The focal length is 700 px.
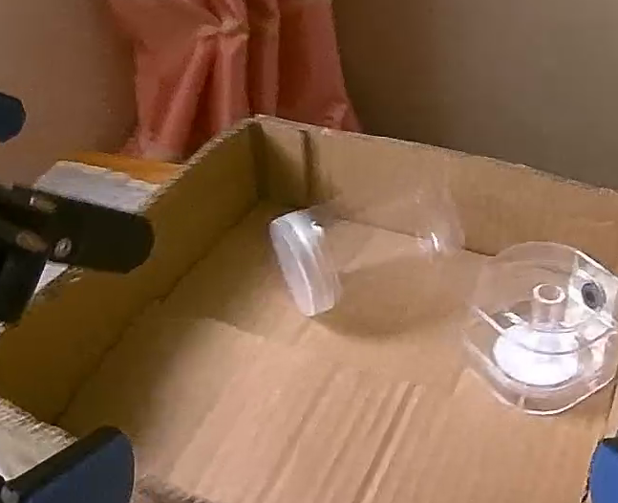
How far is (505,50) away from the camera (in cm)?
89.2

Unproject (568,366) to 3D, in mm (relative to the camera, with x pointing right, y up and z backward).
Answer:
(126, -56, -327)

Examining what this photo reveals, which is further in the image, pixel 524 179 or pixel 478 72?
pixel 478 72

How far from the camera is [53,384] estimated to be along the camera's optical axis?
32.4 centimetres

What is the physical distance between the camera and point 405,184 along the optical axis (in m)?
0.412

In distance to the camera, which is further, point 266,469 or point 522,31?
point 522,31

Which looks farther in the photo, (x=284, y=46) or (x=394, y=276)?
(x=284, y=46)

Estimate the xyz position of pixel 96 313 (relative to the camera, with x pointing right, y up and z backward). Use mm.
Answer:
(-107, -30, -346)

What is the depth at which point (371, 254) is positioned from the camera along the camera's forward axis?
0.420m

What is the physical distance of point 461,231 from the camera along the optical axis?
1.335 feet

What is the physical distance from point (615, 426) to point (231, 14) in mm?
580

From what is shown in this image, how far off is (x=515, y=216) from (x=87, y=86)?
23.23 inches

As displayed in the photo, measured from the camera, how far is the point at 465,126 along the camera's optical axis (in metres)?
0.993

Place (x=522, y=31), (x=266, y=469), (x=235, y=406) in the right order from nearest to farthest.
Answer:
(x=266, y=469), (x=235, y=406), (x=522, y=31)

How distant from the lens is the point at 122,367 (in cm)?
35.3

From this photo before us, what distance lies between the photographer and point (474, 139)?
997 mm

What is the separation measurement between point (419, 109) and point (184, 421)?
2.558 feet

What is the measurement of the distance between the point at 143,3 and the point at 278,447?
56.9cm

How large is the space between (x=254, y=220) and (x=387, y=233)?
0.277 ft

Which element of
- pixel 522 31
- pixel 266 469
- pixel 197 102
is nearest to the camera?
pixel 266 469

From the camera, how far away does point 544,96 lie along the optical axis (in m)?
0.898

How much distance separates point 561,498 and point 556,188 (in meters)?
0.168

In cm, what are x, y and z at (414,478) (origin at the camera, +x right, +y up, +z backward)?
(4.5, -9.8, -29.5)
